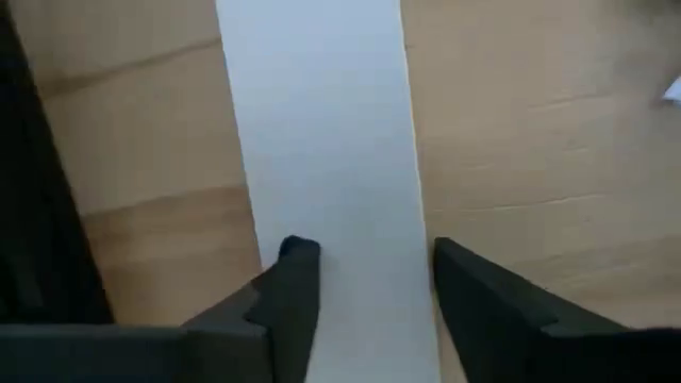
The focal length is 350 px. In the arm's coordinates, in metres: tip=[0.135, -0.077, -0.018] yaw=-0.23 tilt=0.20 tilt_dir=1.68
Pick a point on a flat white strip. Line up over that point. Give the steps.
Flat white strip: pixel (318, 138)
Where the gripper would land: (375, 254)
Error right in the image: about -0.017 m
Error up in the image: about 0.036 m
Image right, in the arm's axes = (cos(yaw), sin(yaw)) = (cos(-0.23), sin(-0.23)) = (0.974, -0.228)
Image up, in the arm's axes = (-sin(yaw), cos(yaw)) = (0.228, 0.974)
Move = error right * image right + error up * image up = -0.017 * (0.974, -0.228) + 0.036 * (0.228, 0.974) = (-0.008, 0.039) m
New position = tip + move = (0.135, -0.077) + (-0.008, 0.039) = (0.127, -0.038) m
Length of the move = sqrt((-0.008)^2 + 0.039^2) = 0.040 m
Lined up before the move (within 0.02 m)? 0.040 >= 0.02, so no
